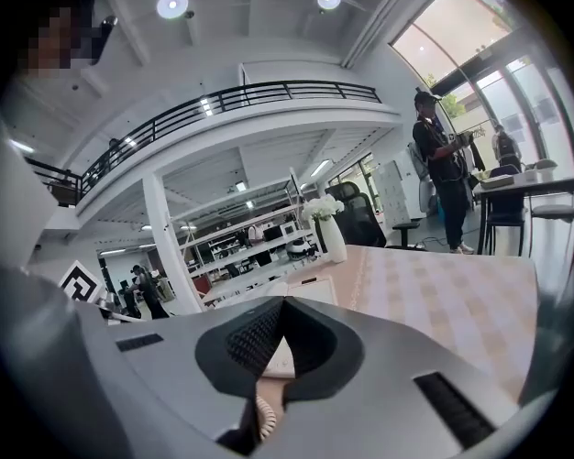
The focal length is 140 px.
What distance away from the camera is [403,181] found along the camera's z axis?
2.634 metres

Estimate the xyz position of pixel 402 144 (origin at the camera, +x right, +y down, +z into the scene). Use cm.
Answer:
(278.8, -206.5, 245.0)

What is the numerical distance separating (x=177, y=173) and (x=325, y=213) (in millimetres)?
3054

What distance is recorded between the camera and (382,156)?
311.8 centimetres

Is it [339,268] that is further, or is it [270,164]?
[270,164]

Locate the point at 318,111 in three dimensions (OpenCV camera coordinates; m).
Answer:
(0.521, -1.958, 1.844)

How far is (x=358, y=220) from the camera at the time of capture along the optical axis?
1117 millimetres

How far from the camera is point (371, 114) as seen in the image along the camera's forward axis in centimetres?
203.0

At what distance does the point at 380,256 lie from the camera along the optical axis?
15.84 inches

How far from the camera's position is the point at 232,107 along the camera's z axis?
6.012 ft

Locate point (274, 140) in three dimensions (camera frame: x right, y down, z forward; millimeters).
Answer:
(-246, -1756, 2449)

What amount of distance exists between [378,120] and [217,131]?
2980 mm

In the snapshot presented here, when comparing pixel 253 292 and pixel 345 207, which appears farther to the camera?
pixel 345 207

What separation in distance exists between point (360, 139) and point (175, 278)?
5.229 meters

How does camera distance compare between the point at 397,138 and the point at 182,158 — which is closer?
the point at 182,158

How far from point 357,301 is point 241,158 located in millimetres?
2763

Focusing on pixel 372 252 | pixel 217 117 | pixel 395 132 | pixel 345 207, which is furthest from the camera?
pixel 395 132

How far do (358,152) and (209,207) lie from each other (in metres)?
4.445

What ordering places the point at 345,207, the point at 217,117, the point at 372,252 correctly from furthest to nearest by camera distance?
the point at 217,117, the point at 345,207, the point at 372,252

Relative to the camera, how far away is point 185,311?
1549 millimetres

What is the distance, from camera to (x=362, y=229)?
1.097 m

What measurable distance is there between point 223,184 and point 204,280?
8.153 ft

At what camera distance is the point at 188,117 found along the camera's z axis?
1698mm
